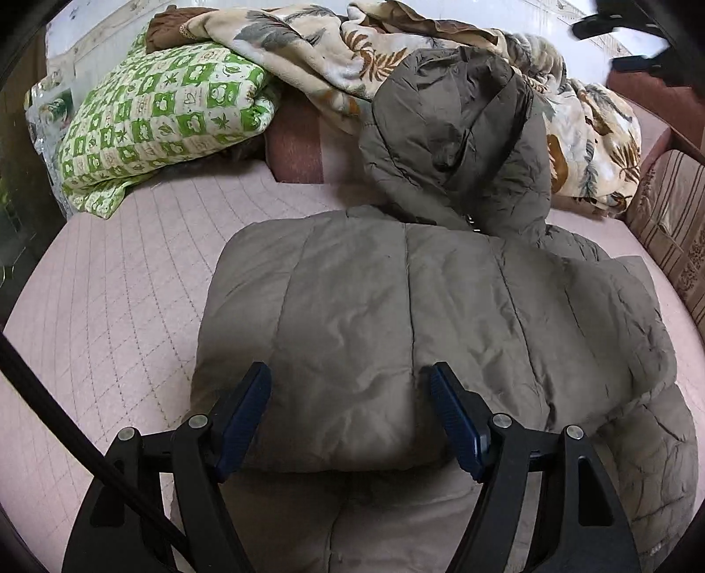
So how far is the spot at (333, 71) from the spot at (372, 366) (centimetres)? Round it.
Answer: Around 36 cm.
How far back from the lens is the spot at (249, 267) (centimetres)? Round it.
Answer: Looks like 17 cm.
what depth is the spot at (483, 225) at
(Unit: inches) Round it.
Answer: The depth is 11 in.
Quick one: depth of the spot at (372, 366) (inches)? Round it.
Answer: Roughly 5 in from the viewpoint.
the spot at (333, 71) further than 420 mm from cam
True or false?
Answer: False.
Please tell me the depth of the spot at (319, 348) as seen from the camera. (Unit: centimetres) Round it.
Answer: Close to 13 cm.
